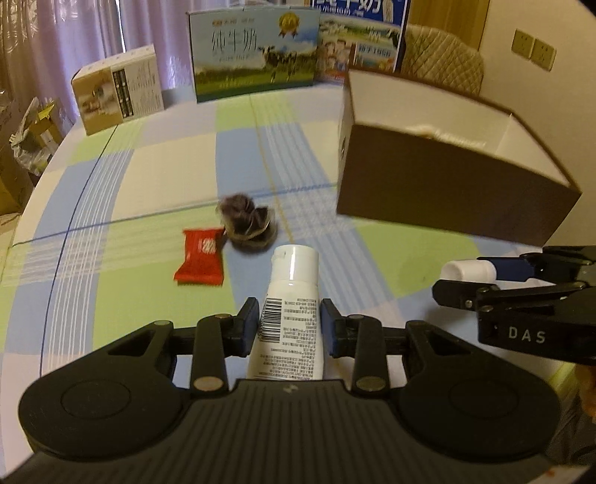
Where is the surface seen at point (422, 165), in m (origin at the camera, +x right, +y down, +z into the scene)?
(0.131, -0.073, 0.250)

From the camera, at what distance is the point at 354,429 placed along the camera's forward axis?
46mm

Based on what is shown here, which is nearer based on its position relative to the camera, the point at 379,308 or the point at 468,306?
the point at 468,306

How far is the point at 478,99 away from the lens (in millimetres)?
373

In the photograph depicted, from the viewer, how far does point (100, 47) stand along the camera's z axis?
91.3 centimetres

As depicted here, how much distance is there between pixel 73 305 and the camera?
0.731ft

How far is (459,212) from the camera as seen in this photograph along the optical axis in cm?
28.5

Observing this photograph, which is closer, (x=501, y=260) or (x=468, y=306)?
(x=468, y=306)

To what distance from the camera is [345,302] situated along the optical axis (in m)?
0.250

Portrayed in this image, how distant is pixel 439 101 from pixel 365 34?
26.5cm

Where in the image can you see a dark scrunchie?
[247,223]

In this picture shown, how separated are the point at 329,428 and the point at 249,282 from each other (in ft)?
0.717

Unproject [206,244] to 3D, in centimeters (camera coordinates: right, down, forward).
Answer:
(-8.2, 0.6, 25.9)

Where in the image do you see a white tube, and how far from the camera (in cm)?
(291, 309), 14.1 cm

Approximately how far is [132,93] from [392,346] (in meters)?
0.590

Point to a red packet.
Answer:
(201, 256)

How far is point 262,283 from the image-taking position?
260mm

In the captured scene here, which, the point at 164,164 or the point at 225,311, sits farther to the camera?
the point at 164,164

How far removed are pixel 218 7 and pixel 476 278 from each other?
1.531 m

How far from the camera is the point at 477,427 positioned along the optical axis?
0.038 meters
